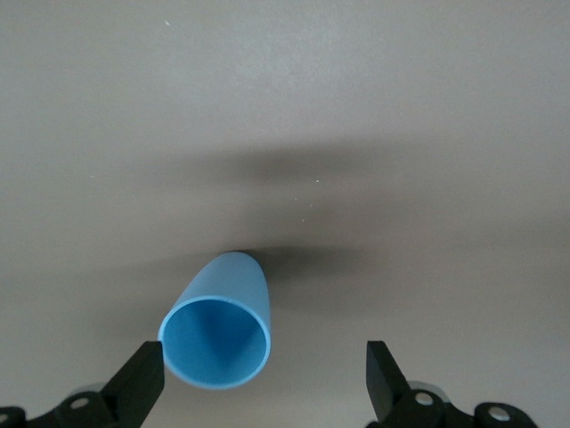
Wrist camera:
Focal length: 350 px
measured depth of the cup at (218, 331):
31 centimetres
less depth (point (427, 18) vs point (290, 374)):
point (427, 18)
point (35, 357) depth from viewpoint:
35 centimetres
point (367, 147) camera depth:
29 centimetres
